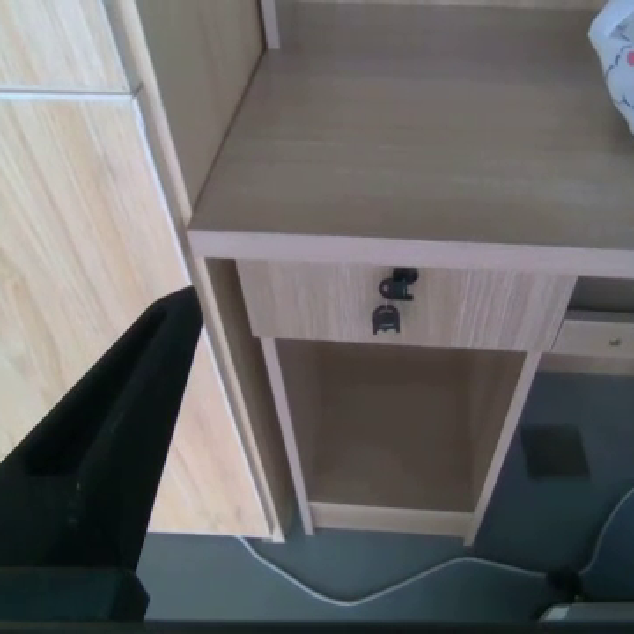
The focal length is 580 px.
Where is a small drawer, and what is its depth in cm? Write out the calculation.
Position in the image: (476, 309)
Edge pixels: (245, 299), (562, 313)
Size in the image = sqrt((562 - 245)**2 + (313 - 299)**2) = 317 px
True size ~ 29.0 cm
Distance from the camera = focal length * true size / size in the image = 580 * 29.0 / 317 = 53.1 cm
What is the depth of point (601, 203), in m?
0.482
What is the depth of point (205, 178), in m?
0.501
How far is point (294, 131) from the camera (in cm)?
55.6
